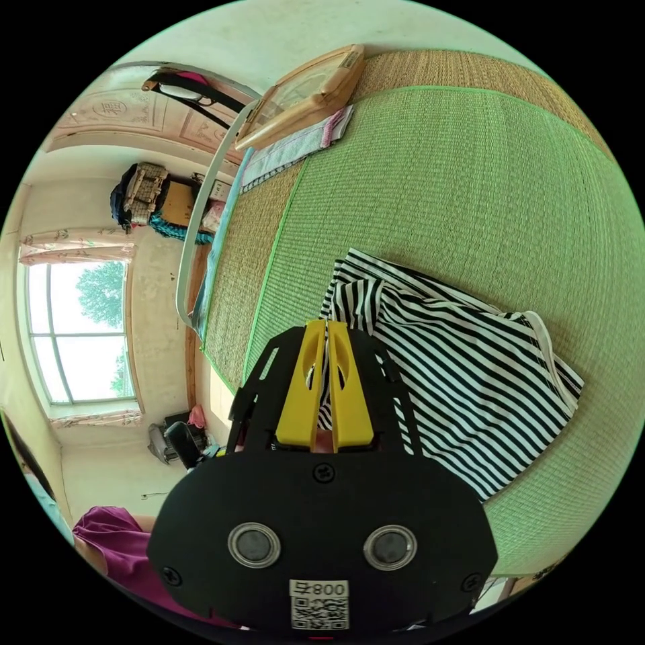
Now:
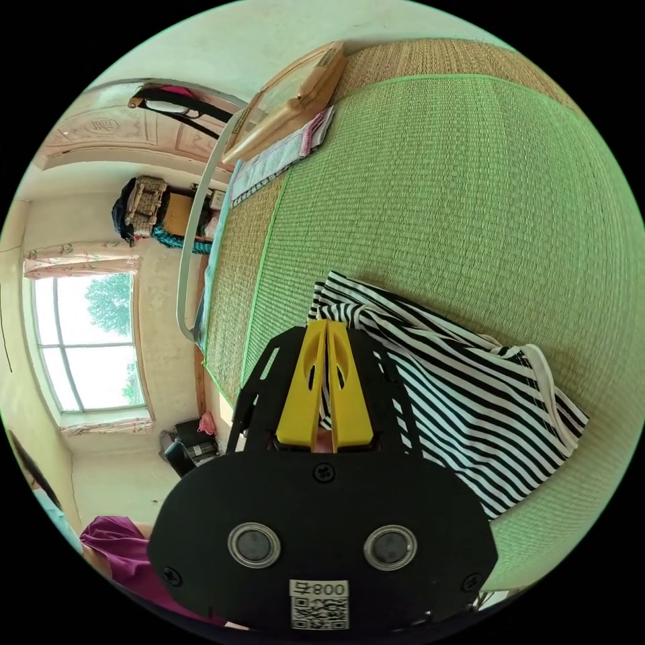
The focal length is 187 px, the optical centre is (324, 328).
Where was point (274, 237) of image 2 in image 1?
[290, 220]
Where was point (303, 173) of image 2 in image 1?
[321, 163]
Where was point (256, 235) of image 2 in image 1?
[269, 219]
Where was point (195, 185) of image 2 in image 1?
[196, 174]
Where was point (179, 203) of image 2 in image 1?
[178, 192]
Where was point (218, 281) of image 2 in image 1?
[222, 265]
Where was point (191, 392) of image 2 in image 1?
[181, 385]
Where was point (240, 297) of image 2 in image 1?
[248, 279]
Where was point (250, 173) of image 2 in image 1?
[264, 160]
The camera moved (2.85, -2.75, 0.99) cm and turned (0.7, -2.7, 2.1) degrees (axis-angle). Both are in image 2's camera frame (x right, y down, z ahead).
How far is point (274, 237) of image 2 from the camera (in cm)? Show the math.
Match in image 1: (290, 220)
Lens distortion: too large to triangulate
Depth by eye ≈ 26.9 cm
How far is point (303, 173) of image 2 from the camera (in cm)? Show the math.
Match in image 1: (321, 163)
Lens distortion: too large to triangulate
Depth by eye ≈ 22.3 cm
